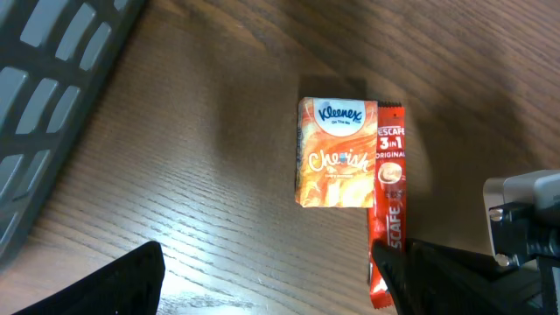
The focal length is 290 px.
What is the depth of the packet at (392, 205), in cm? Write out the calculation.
Actual size ≈ 2.4 cm
Endpoints: (375, 205), (405, 205)
Size in the image = 405 - 375 = 30 px
Depth = focal length × actual size / size in the image = 290 × 2.4 / 30 = 23.2 cm
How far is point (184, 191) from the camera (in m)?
0.21
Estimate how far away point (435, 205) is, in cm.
23.5
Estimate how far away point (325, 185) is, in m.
0.19
